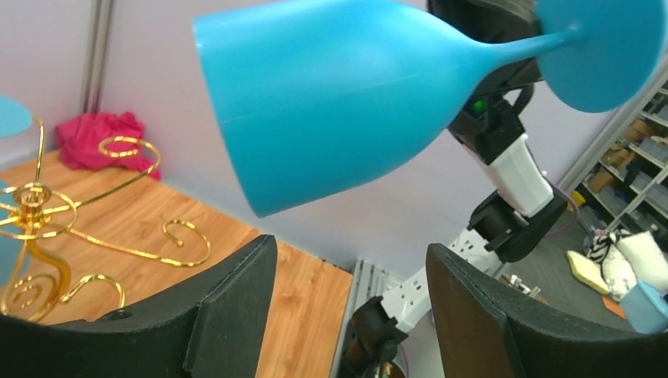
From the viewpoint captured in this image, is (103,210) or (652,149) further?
(652,149)

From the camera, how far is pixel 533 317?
0.073 metres

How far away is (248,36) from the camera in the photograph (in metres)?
0.120

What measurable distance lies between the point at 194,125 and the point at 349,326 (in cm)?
56.6

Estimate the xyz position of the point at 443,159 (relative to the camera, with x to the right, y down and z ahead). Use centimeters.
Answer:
(23.7, -6.4, 82.3)

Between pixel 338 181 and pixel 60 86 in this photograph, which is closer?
pixel 338 181

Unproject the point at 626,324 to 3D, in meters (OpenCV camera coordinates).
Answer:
(2.578, 1.199, 3.217)

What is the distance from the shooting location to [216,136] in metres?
0.905

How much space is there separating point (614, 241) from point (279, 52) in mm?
4862

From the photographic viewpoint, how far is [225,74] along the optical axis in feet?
0.379

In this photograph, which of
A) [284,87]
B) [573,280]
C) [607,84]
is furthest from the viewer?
[573,280]

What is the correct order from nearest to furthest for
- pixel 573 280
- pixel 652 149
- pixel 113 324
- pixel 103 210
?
pixel 113 324
pixel 103 210
pixel 573 280
pixel 652 149

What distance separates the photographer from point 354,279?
2.948ft

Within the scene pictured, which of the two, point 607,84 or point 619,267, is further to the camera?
point 619,267

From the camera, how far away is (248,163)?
0.123 metres

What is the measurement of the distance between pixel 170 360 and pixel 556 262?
4339 millimetres

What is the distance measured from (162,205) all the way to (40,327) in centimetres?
86.6

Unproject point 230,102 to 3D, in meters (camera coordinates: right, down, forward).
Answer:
(-0.030, -0.025, 0.115)

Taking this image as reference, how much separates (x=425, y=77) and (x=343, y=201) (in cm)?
78.2

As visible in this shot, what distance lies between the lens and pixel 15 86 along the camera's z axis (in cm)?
72.9

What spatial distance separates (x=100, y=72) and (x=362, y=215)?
675 mm

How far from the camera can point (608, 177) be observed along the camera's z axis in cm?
507.4

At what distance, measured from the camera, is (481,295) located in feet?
0.290
